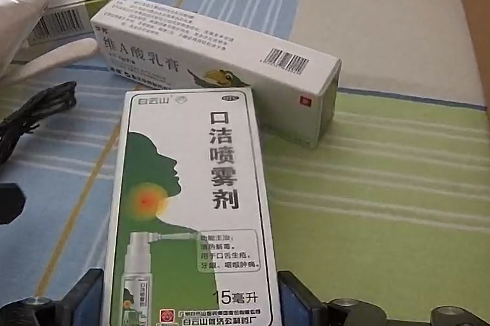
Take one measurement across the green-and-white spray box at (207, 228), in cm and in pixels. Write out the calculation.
Real size ≈ 4.8 cm
Opposite edges: (109, 231), (269, 227)
Size in the image = sqrt((269 - 109)^2 + (231 - 227)^2) = 160 px
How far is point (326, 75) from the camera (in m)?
0.192
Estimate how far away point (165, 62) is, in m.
0.229
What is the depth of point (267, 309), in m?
0.122
